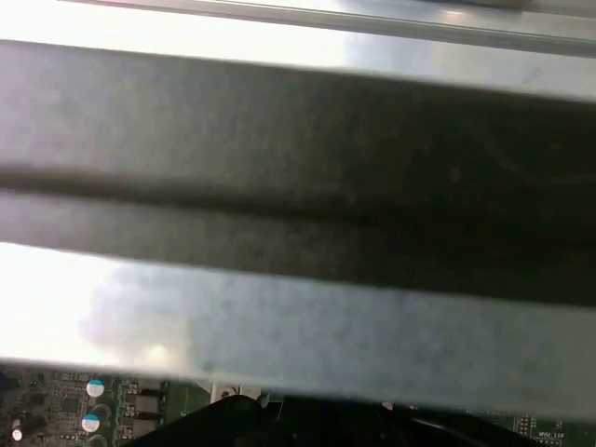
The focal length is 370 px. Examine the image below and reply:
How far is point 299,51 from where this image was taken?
20.2cm

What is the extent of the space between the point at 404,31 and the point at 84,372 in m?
0.24

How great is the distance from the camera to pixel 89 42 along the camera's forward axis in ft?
0.66

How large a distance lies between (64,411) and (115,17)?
0.20 m

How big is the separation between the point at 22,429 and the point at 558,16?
0.34 m

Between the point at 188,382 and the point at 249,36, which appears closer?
the point at 188,382

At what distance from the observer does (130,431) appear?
16.7cm

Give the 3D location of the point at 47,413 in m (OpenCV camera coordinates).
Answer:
(-0.115, 0.086, 0.168)

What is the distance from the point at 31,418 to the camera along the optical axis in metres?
0.17

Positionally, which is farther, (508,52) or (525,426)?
(508,52)

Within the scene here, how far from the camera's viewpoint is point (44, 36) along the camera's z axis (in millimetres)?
200

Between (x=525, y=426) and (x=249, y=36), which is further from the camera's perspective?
(x=249, y=36)

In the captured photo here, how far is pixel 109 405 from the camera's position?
0.551ft

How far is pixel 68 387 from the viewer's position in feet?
0.55

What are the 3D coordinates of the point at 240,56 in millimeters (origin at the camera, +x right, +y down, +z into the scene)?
(-31, -94, 201)

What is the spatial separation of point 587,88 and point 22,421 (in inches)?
13.00

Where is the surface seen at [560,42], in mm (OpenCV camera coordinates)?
(146, -103, 202)

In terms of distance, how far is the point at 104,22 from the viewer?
0.654 ft

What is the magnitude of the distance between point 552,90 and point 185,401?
0.820 feet

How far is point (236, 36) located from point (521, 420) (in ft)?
0.79

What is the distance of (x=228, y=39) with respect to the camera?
20.1 centimetres
